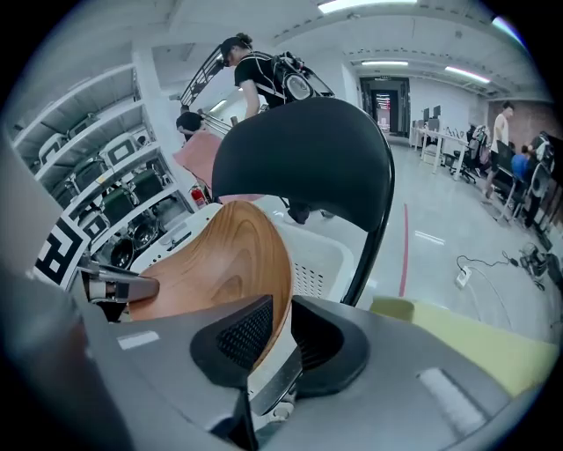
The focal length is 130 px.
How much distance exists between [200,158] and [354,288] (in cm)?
95.3

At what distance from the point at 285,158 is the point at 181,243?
30.4 cm

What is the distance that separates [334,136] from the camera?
15.5 centimetres

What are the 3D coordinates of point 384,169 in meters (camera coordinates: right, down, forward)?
(0.122, -0.071, 0.127)

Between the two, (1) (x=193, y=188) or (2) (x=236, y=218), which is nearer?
(2) (x=236, y=218)

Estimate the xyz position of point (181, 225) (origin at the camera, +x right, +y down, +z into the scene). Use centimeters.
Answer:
(-24.0, -1.2, 27.4)

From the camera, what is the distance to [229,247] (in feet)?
0.657

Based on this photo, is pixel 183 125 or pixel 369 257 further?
pixel 183 125

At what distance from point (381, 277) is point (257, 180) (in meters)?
0.834

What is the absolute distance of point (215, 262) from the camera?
7.84 inches

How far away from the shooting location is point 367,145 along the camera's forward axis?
13.3 cm

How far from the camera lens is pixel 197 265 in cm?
19.4

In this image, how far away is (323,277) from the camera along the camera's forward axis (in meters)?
0.182

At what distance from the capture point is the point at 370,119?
0.123m

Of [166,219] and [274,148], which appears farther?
[166,219]

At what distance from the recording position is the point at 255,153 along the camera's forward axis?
251mm

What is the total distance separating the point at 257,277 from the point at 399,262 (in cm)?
94.7

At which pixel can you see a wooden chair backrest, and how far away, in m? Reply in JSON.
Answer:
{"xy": [221, 265], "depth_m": 0.197}
